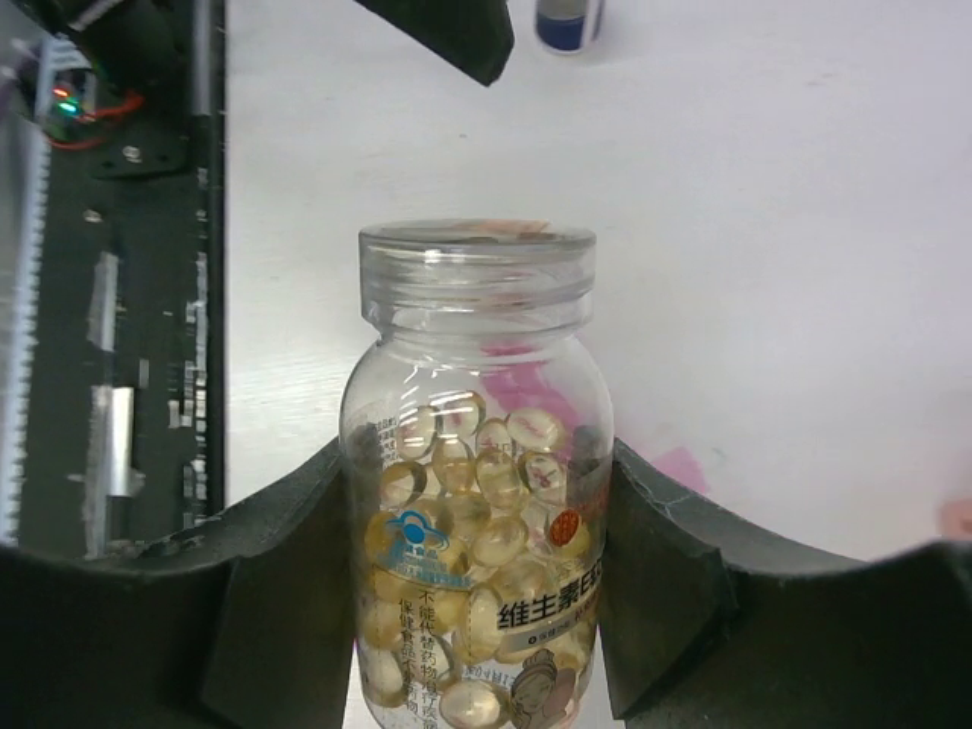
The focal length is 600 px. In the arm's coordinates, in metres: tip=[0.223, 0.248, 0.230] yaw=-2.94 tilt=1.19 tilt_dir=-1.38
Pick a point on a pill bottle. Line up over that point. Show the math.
Pill bottle: at (477, 426)
Going straight down, the gripper lands at: (478, 433)
Error right in the picture ~ 0.000 m
Error up in the picture ~ -0.011 m
Picture right, in the arm's axes = (cos(yaw), sin(yaw)) = (cos(-2.94), sin(-2.94)) = (-0.980, -0.200)
Picture up, in the arm's axes = (-sin(yaw), cos(yaw)) = (0.200, -0.980)
Move = error right * picture right + error up * picture up = 0.000 * (-0.980, -0.200) + (-0.011) * (0.200, -0.980) = (-0.002, 0.011) m
Goal = tip + move = (0.223, 0.248) + (-0.002, 0.011) = (0.221, 0.259) m
Distance to move = sqrt((-0.002)**2 + 0.011**2) = 0.011 m
Lined up before the move (within 0.02 m)? 0.011 < 0.02, so yes
